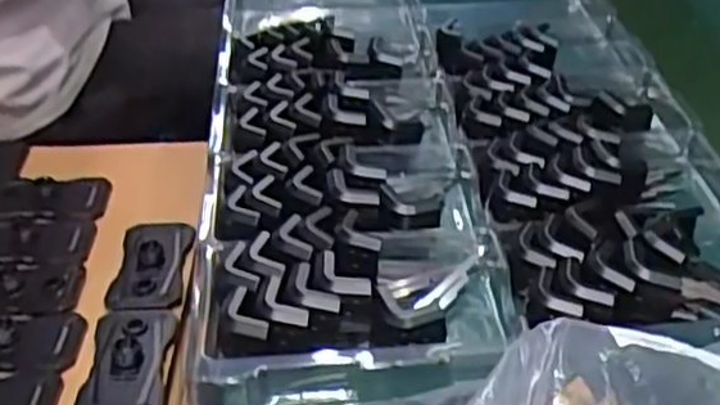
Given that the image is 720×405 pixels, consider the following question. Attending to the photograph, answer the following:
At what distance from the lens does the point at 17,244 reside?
0.73 metres

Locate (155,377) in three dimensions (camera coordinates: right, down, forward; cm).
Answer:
(-14.8, 12.7, 62.1)

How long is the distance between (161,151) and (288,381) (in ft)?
1.45

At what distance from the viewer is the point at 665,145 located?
62.1 centimetres

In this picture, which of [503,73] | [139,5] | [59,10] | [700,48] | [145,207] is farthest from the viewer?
[139,5]

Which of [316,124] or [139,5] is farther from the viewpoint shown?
[139,5]

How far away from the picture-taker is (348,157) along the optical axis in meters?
0.55

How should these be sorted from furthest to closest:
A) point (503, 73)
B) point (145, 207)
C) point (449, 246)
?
point (145, 207) > point (503, 73) > point (449, 246)

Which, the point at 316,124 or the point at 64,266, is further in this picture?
the point at 64,266

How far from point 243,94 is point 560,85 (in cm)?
24.2

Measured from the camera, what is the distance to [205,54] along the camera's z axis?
112.1 cm

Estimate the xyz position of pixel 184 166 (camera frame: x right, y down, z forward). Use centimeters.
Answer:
(-16.7, -3.4, 81.0)

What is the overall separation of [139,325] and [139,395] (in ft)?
0.23

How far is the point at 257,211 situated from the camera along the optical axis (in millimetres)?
521

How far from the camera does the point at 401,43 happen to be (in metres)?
0.77

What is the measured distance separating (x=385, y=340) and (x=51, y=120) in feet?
2.42

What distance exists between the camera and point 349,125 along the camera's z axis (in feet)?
1.95

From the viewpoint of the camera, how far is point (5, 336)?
2.122 feet

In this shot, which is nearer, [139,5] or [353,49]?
[353,49]

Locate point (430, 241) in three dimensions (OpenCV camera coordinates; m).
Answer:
(0.045, 0.024, 0.532)

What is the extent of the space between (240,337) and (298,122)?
0.629 ft

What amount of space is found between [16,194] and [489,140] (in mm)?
452

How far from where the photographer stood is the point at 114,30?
114.5 centimetres
